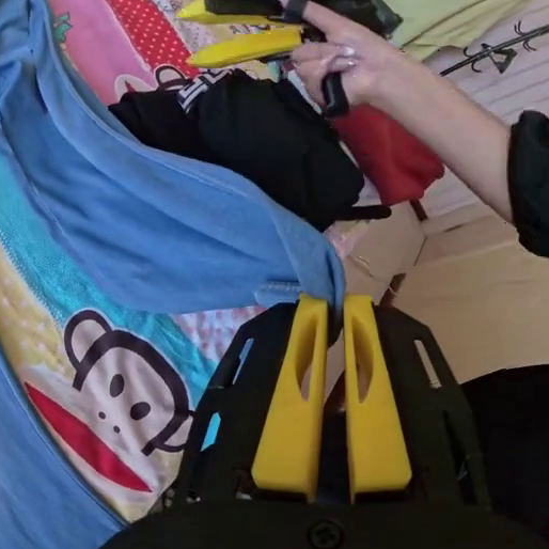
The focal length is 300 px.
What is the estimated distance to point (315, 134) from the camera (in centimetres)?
52.5

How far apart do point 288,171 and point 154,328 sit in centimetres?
30.9

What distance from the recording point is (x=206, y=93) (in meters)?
0.419

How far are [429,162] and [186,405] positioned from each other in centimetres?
67.0

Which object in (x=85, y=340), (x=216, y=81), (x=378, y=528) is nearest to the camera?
(x=378, y=528)

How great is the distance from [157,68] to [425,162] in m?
0.581

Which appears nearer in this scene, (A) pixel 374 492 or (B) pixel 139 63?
(A) pixel 374 492

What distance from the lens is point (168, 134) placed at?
0.390 m

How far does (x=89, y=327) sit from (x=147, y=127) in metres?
0.263

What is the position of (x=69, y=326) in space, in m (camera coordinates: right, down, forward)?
(-0.236, 0.052, 0.304)

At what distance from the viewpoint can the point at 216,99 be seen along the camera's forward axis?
428 mm

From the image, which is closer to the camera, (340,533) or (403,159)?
(340,533)

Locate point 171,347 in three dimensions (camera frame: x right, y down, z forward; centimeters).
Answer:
(-13.3, 8.9, 36.8)

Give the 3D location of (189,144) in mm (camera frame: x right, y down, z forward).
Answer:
(-125, -183, 407)

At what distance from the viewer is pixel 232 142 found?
17.29 inches

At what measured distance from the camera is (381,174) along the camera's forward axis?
0.563 m

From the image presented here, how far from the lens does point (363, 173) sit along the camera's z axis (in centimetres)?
57.8

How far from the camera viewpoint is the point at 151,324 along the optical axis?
0.365 m

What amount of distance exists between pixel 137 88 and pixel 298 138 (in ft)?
0.960

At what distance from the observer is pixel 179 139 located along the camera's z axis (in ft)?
1.311

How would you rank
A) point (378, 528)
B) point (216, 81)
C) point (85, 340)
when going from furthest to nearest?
point (216, 81) → point (85, 340) → point (378, 528)
